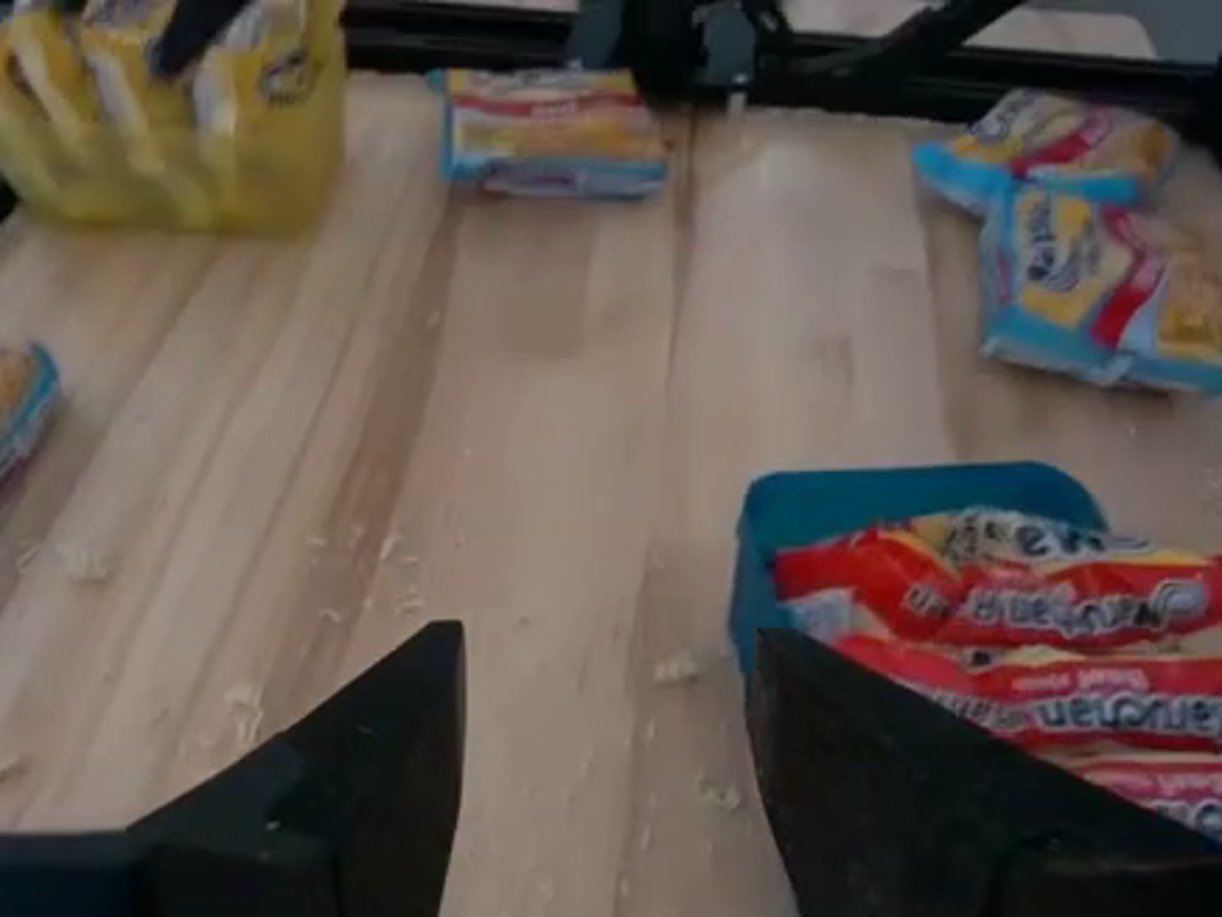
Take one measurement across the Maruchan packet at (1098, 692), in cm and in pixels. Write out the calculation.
Physical size ~ 2.3 cm
Endpoints: (1096, 745), (1100, 658)
Size in the image = sqrt((1100 - 1096)**2 + (745 - 658)**2) = 87 px
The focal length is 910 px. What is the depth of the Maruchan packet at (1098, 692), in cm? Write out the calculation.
Depth = focal length * physical size / size in the image = 910 * 2.3 / 87 = 24.1 cm
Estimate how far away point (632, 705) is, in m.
0.346
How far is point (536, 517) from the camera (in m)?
0.400
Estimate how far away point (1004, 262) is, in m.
0.472
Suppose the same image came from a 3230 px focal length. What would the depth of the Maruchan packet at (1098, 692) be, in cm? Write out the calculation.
Depth = focal length * physical size / size in the image = 3230 * 2.3 / 87 = 85.4 cm
